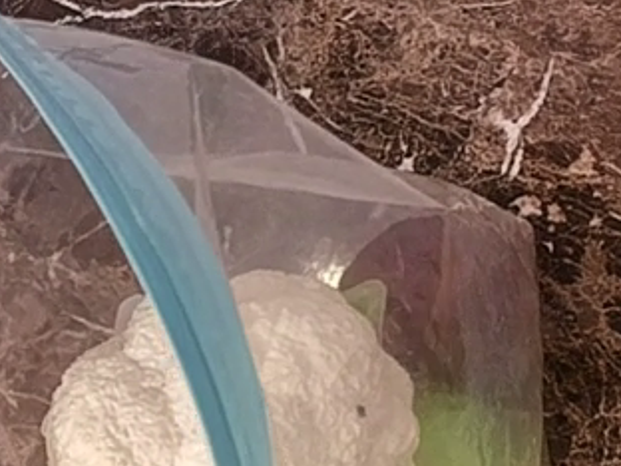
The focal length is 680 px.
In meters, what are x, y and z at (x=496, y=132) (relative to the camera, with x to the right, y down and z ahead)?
(0.095, -0.050, 0.336)

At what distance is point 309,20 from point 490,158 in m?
0.146

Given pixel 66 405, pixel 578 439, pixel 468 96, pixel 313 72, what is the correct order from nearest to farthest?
1. pixel 66 405
2. pixel 578 439
3. pixel 468 96
4. pixel 313 72

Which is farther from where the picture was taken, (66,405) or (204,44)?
(204,44)

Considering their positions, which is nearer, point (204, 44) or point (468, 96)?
point (468, 96)

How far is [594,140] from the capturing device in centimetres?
31.6

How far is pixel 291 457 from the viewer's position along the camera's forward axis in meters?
0.157

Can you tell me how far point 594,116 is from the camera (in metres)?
0.319

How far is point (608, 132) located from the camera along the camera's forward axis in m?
0.314

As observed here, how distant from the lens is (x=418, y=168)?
344 mm

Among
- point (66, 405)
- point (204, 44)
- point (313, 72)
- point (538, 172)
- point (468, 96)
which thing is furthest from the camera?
point (204, 44)

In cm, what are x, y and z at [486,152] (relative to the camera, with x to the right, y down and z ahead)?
(8.9, -4.0, 33.5)

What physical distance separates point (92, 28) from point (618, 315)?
1.326 feet

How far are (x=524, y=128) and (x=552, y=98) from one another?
22 millimetres

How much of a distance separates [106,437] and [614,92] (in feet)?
0.937

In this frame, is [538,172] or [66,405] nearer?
[66,405]

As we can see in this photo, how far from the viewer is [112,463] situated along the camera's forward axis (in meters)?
0.159

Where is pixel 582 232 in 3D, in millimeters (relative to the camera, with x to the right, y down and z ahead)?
(129, 0, 306)

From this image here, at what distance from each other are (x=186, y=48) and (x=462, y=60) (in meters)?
0.183

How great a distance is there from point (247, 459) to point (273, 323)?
0.084m

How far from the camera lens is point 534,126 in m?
0.330

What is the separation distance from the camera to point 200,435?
0.162m

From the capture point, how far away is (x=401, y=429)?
0.179m
